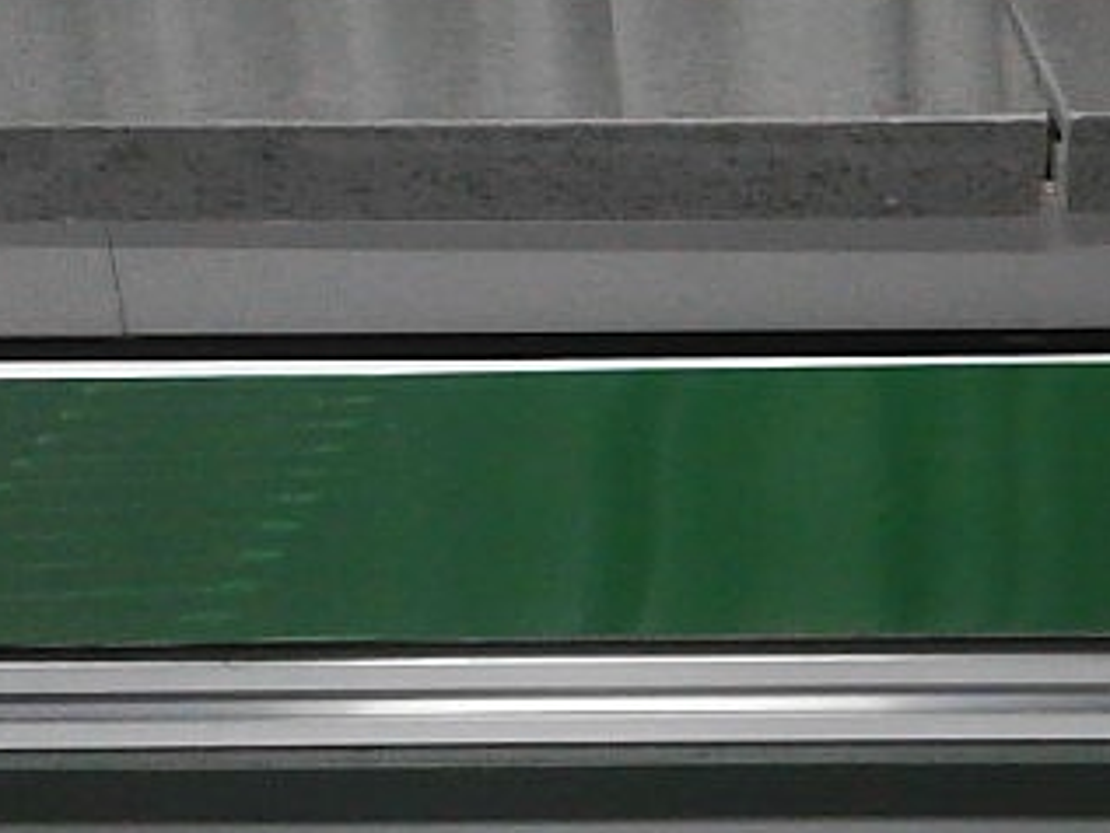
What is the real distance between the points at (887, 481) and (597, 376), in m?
0.099
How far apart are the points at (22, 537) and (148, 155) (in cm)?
31.2
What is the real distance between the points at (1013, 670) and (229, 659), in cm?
15.7
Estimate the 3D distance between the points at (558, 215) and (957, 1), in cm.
64.4
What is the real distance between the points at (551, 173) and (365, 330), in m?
0.108
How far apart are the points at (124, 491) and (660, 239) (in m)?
0.313
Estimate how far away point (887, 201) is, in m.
0.656
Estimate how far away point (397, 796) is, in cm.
41.1
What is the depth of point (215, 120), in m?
0.650
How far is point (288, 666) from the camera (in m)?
0.344
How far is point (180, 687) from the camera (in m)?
0.349
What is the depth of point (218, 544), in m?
0.383
